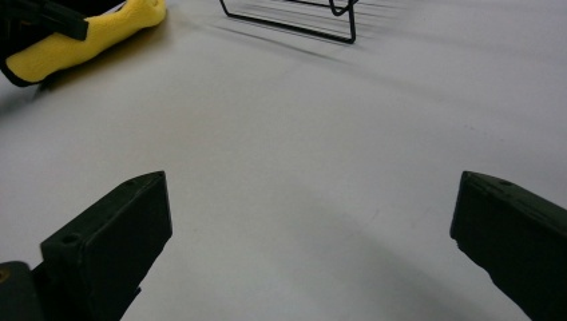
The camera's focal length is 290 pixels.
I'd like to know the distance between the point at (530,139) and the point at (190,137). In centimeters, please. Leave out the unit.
22

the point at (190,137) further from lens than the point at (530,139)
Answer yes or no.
yes

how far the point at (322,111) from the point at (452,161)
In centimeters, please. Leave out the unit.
9

